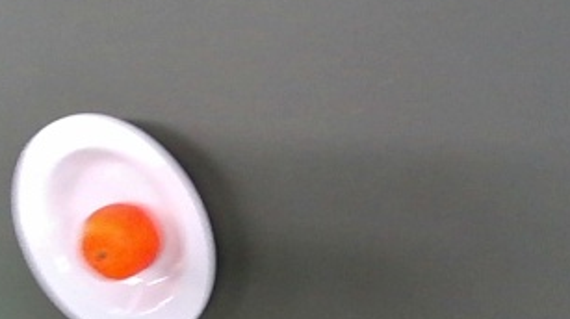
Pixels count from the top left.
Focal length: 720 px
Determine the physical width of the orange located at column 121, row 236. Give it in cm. Looks like 6.8 cm.
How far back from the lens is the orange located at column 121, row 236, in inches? It's about 24.1 in away.
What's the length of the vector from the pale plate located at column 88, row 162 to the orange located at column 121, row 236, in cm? Roughly 8.7 cm.
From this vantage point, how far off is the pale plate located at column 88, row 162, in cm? Close to 65.3 cm.
